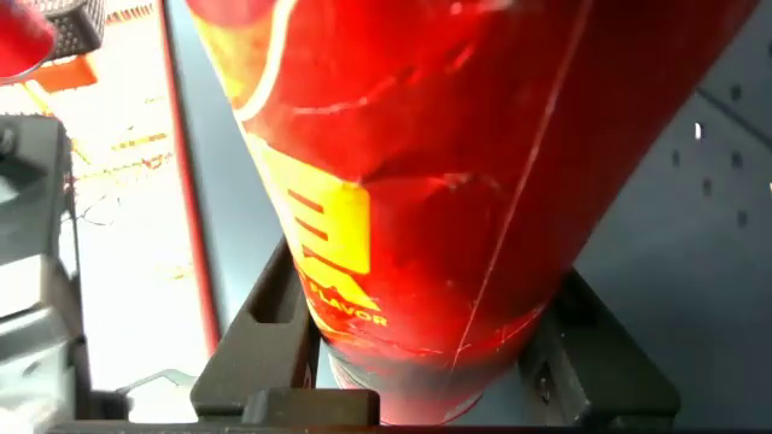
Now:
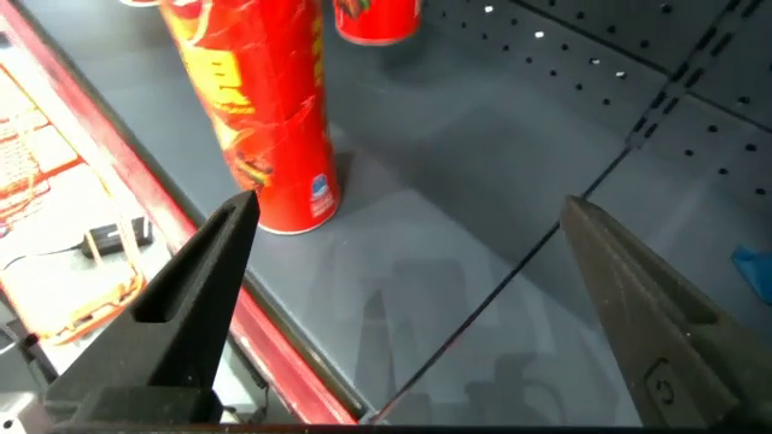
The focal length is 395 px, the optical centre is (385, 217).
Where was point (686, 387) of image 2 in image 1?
on the gripper
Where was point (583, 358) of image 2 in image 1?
out of view
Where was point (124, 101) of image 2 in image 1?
[215, 127]
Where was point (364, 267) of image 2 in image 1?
out of view
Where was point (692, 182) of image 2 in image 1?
out of view
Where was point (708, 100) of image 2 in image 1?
out of view
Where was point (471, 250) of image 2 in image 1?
out of view
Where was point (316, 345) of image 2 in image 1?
out of view
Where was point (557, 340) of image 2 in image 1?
out of view
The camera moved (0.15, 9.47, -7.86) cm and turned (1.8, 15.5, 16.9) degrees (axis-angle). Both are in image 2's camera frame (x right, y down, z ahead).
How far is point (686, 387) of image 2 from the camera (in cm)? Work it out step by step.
Same point in image 1: it moves with the camera, so can't triangulate
Depth by eye ≈ 7.3 cm
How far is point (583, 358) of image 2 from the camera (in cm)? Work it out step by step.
Same point in image 1: out of view, so can't triangulate
Depth by eye ≈ 23.3 cm
